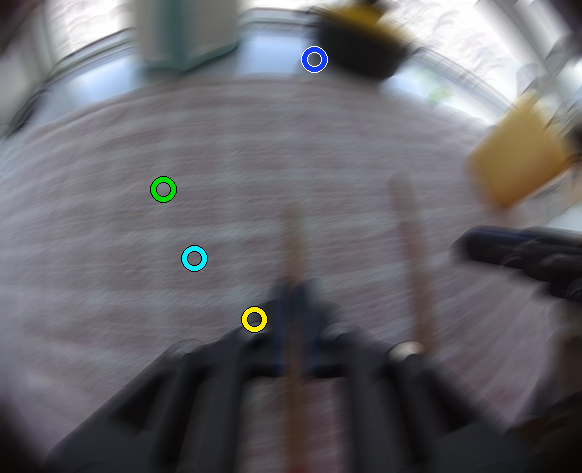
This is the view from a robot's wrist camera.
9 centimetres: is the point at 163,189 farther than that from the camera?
Yep.
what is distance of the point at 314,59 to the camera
25.0 centimetres.
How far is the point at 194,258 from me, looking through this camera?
12.4 centimetres.
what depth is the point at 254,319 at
8.8 centimetres.
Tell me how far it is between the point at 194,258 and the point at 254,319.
5.9 centimetres.
